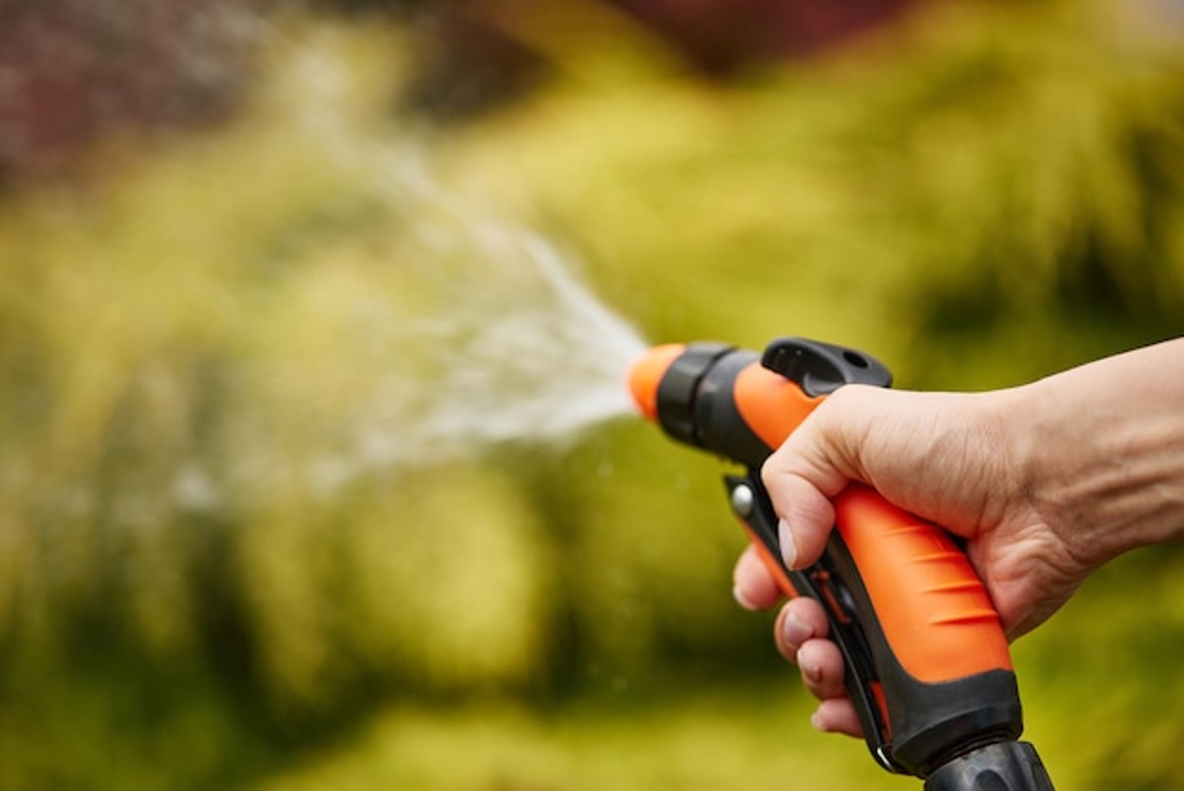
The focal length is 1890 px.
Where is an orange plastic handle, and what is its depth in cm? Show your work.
Pixel: (922, 589)
Edges: (846, 489), (980, 672)
Size in the image = sqrt((980 - 846)**2 + (672 - 489)**2) = 227 px
True size ~ 6.8 cm
Distance = focal length * true size / size in the image = 1890 * 6.8 / 227 = 56.6 cm
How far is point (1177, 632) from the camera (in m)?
0.876
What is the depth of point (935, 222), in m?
0.920
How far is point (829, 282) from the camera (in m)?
0.917
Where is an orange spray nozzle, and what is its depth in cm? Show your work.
Pixel: (651, 377)
Edges: (638, 409), (668, 343)
Size in the image = sqrt((668 - 638)**2 + (409 - 343)**2) = 72 px
True size ~ 2.6 cm
Distance = focal length * true size / size in the image = 1890 * 2.6 / 72 = 68.2 cm
